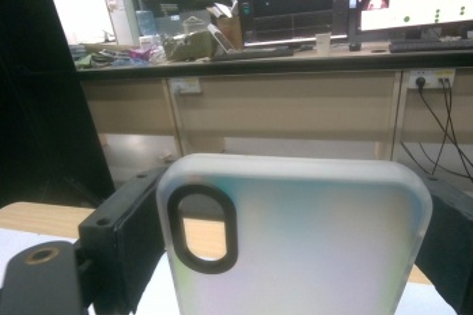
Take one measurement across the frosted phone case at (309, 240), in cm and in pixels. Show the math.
Actual span ≈ 6.8 cm
Edge pixels: (165, 240), (422, 240)
Span in pixels = 422 − 165 = 257 px
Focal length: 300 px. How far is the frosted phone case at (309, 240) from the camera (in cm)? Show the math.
Distance = focal length × actual span ÷ span in pixels = 300 × 6.8 ÷ 257 = 7.9 cm
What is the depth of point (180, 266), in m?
0.085
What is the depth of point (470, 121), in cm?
129.0
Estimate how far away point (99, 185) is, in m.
1.472
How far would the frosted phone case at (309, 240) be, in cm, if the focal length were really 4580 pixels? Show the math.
Distance = focal length × actual span ÷ span in pixels = 4580 × 6.8 ÷ 257 = 121.2 cm
